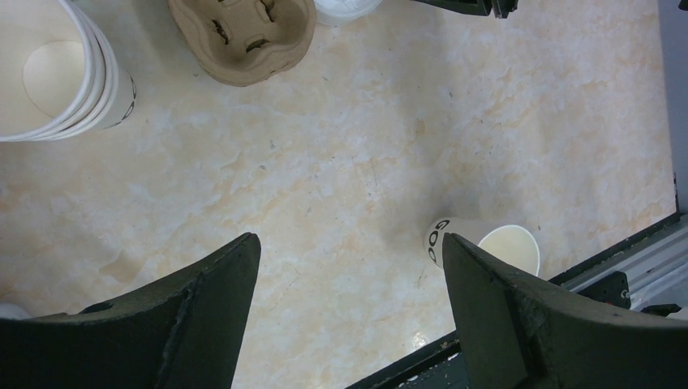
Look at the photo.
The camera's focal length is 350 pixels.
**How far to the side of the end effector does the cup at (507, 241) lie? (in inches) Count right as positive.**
6.7

